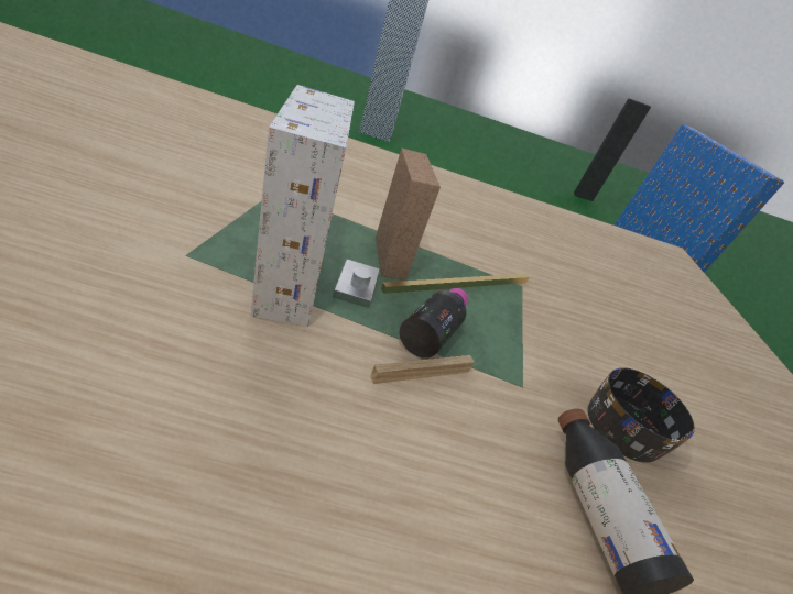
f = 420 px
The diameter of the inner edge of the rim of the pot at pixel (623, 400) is 4 inches.
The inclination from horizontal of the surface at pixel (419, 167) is 0 degrees.
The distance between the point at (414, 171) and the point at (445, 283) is 7 inches.
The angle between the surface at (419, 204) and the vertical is 0 degrees.
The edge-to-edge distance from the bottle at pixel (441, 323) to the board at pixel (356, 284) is 2 inches.
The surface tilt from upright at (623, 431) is 4 degrees.
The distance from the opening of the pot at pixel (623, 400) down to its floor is 2 inches.
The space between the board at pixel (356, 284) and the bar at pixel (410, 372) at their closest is 4 inches.
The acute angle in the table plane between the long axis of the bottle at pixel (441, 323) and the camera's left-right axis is 58 degrees.
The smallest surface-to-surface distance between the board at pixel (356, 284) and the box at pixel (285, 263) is 1 inch.
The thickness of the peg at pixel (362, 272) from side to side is 1 inch.
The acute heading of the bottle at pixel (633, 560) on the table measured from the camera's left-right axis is 83 degrees.
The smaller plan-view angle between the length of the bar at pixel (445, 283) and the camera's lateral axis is 26 degrees.
